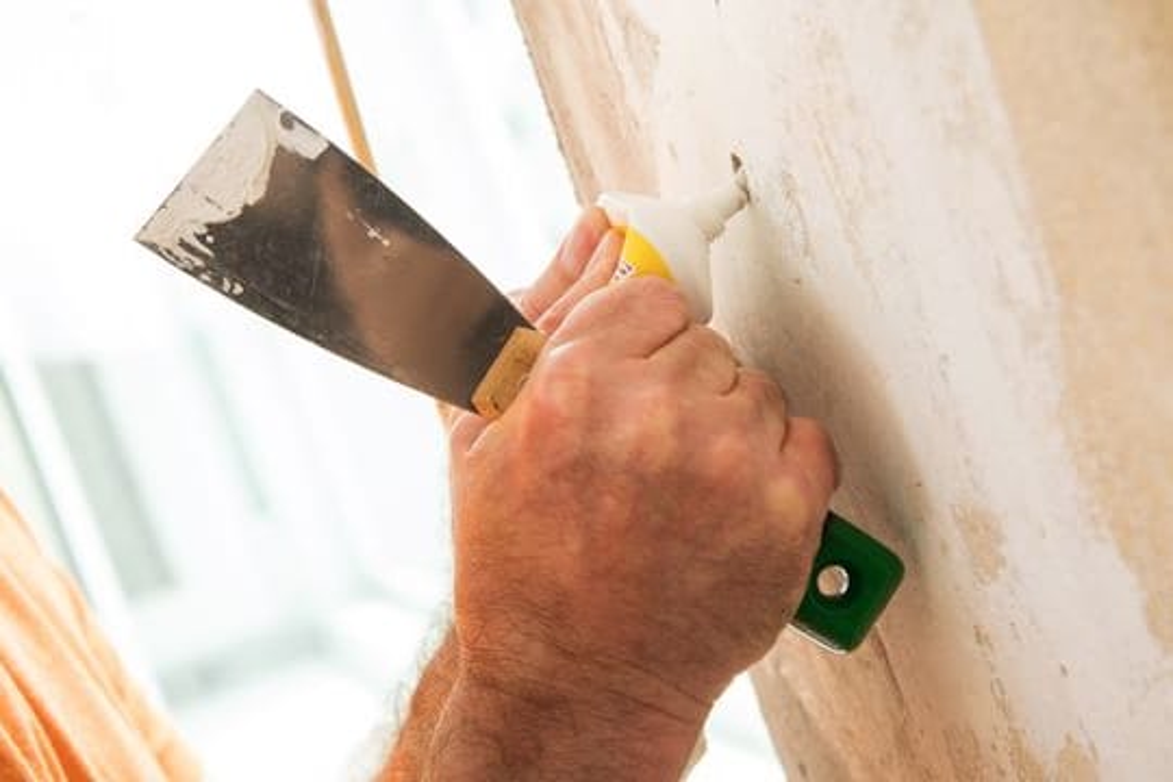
real length of the putty knife at (405, 300):
208 mm
required jaw opening for the nozzle of tube at (676, 235):
33 mm
the nozzle of tube at (676, 235) depth:
414 mm
